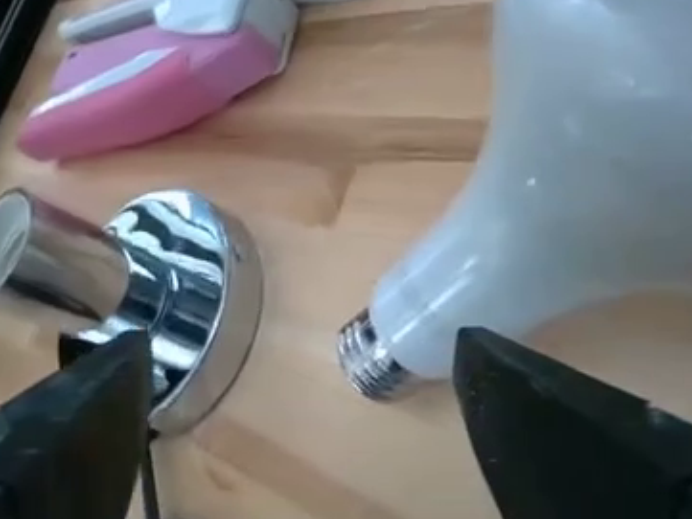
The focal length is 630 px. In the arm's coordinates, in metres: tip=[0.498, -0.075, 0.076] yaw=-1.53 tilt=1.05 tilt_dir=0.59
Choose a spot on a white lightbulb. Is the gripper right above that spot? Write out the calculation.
White lightbulb: pixel (641, 159)
Going straight down, the gripper lands at: (501, 432)
Gap right in the image ≈ 0.053 m
Gap up in the image ≈ 0.032 m
Image right, in the arm's axes = (cos(yaw), sin(yaw)) = (cos(-1.53), sin(-1.53)) = (0.041, -0.999)
Image up, in the arm's axes = (-sin(yaw), cos(yaw)) = (0.999, 0.041)
Move = gap right × image right + gap up × image up = 0.053 × (0.041, -0.999) + 0.032 × (0.999, 0.041) = (0.034, -0.052) m
Target = tip + move = (0.498, -0.075) + (0.034, -0.052) = (0.532, -0.127) m
Distance to move = √(0.034² + (-0.052)²) = 0.062 m
Lined up (within 0.02 m)? 0.062 ≥ 0.02, so no
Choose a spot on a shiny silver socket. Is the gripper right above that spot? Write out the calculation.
Shiny silver socket: pixel (137, 292)
Going straight down, the gripper lands at: (501, 432)
Gap right in the image ≈ -0.107 m
Gap up in the image ≈ 0.058 m
Image right, in the arm's axes = (cos(yaw), sin(yaw)) = (cos(-1.53), sin(-1.53)) = (0.041, -0.999)
Image up, in the arm's axes = (-sin(yaw), cos(yaw)) = (0.999, 0.041)
Move = gap right × image right + gap up × image up = -0.107 × (0.041, -0.999) + 0.058 × (0.999, 0.041) = (0.054, 0.109) m
Target = tip + move = (0.498, -0.075) + (0.054, 0.109) = (0.552, 0.034) m
Distance to move = √(0.054² + 0.109²) = 0.122 m
Lined up (within 0.02 m)? 0.122 ≥ 0.02, so no
